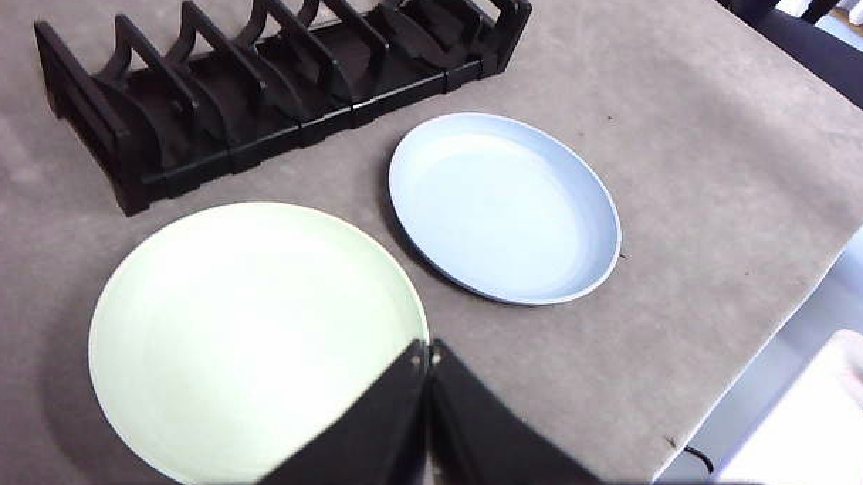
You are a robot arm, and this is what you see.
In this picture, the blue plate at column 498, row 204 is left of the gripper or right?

For the blue plate at column 498, row 204, it's right.

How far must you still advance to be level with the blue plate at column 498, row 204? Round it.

Around 0.41 m to go.

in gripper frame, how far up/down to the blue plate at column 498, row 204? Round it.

You'd move 0.10 m down.

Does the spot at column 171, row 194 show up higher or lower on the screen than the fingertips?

In the image, the spot at column 171, row 194 appears higher than the fingertips.

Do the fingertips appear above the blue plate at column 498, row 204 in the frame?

No.

